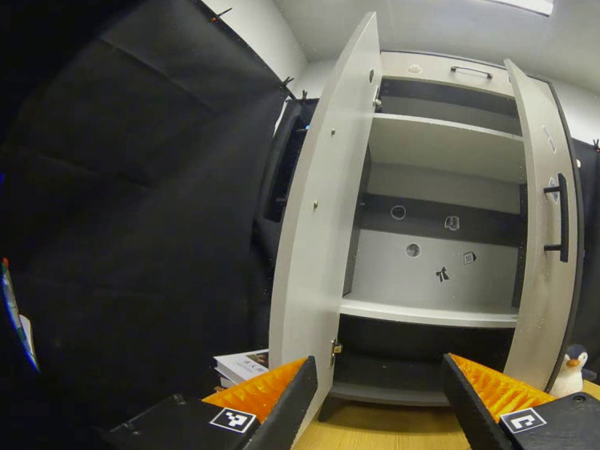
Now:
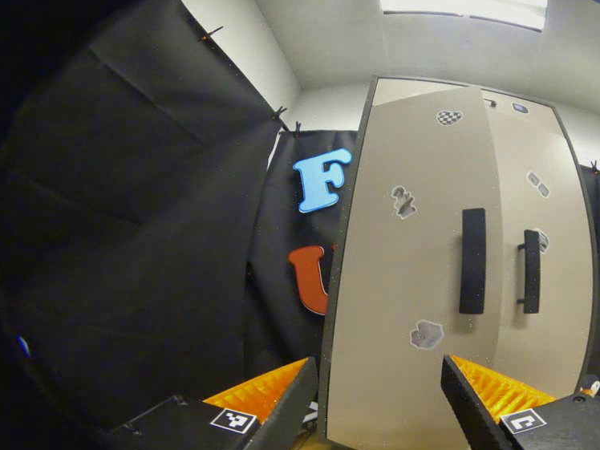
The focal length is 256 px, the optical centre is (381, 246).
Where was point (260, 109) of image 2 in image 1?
[268, 79]
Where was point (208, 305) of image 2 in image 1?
[215, 262]
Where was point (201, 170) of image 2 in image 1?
[212, 136]
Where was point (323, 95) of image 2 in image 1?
[330, 66]
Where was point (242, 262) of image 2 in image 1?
[248, 223]
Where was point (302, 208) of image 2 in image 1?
hidden
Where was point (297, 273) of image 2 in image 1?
hidden
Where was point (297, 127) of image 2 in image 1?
[304, 95]
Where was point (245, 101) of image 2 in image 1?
[254, 73]
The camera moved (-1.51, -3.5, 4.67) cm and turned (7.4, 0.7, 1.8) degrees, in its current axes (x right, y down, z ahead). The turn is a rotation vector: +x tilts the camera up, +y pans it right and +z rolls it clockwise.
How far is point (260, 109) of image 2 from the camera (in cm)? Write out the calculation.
Match in image 1: (268, 79)
Lens distortion: too large to triangulate
Depth by eye ≈ 80.1 cm
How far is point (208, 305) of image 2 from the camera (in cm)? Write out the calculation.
Match in image 1: (215, 262)
Lens distortion: too large to triangulate
Depth by eye ≈ 60.5 cm
